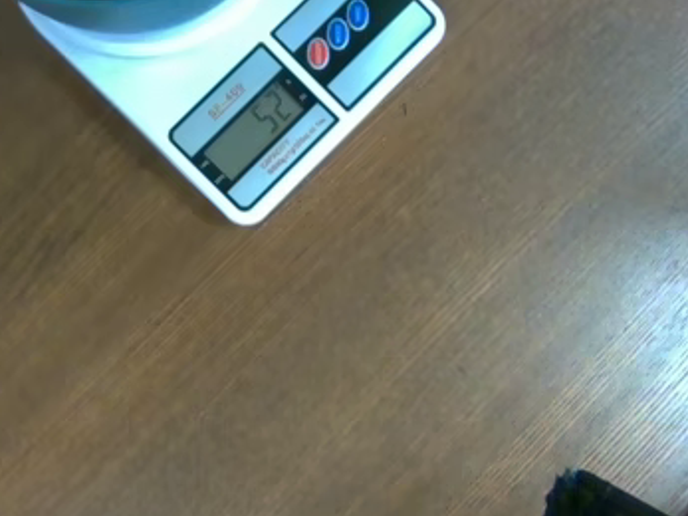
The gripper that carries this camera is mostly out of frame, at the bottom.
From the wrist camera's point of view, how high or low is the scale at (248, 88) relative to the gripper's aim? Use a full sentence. On the wrist cam picture, the scale is away from where the fingers aim, vertically, by 1.2 cm up.
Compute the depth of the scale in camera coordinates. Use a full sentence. The estimated depth of the scale from the camera is 32.3 cm.
